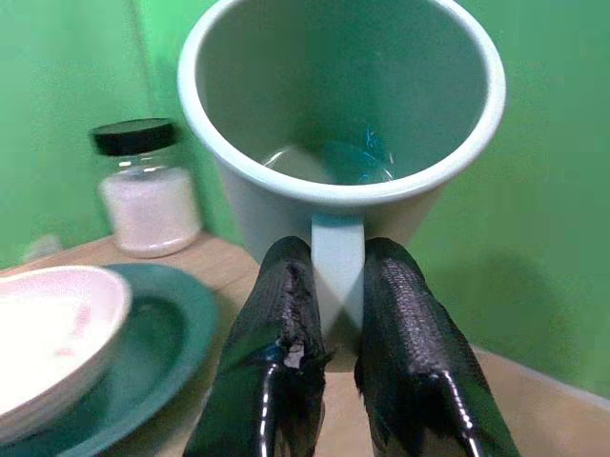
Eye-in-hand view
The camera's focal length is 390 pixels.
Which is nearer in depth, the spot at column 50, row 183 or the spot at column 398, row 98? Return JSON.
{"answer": "spot at column 398, row 98"}
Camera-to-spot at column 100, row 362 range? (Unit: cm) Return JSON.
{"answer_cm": 22.4}
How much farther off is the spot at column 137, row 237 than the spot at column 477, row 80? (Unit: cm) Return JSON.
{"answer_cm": 36.4}
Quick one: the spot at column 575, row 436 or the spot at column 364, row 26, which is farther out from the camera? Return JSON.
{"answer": "spot at column 575, row 436"}
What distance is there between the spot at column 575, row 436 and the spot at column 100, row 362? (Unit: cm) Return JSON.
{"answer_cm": 28.4}
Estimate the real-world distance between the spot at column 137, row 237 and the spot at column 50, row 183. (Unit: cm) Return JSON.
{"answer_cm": 12.4}
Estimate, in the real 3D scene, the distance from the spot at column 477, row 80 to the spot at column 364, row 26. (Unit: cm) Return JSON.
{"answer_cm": 4.6}
